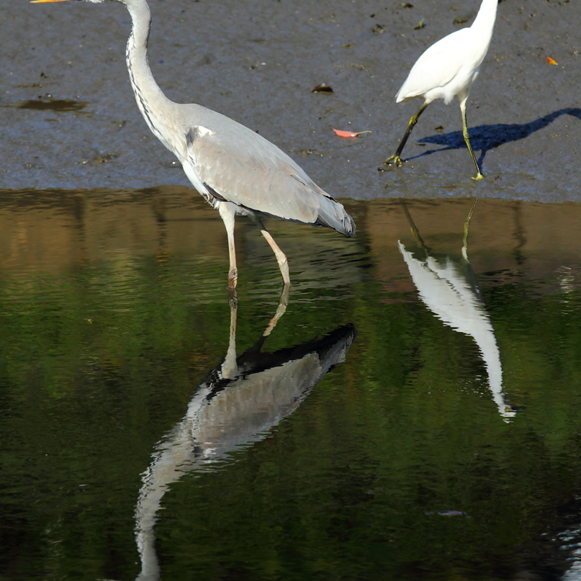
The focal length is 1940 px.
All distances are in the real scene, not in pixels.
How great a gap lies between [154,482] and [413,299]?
4588 millimetres

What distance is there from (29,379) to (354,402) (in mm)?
1527

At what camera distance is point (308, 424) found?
7850 millimetres

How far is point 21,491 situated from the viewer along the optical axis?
671cm

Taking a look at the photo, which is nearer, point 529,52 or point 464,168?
point 464,168

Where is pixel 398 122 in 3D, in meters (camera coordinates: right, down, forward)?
(1.09, -1.69, 19.52)

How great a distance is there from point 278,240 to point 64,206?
229 cm

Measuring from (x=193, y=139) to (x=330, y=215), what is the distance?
102cm

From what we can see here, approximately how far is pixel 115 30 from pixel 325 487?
1595 centimetres

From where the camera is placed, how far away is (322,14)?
22902 millimetres

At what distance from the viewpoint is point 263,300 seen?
37.3 feet

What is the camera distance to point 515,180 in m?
17.4

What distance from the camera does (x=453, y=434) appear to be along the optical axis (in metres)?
7.67

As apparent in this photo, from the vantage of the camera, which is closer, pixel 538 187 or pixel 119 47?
pixel 538 187

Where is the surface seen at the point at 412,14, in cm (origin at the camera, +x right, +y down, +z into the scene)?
(144, -324, 2279)

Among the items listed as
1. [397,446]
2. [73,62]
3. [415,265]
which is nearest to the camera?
[397,446]

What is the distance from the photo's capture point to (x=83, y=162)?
704 inches

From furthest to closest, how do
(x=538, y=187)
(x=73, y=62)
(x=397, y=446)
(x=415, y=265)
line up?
(x=73, y=62)
(x=538, y=187)
(x=415, y=265)
(x=397, y=446)

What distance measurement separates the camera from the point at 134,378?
346 inches

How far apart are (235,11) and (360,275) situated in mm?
11072

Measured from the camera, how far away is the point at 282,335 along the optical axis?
10.0 m

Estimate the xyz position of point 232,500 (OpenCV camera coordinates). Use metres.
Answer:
(-0.19, 0.71, 6.58)

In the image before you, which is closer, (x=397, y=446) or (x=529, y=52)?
(x=397, y=446)
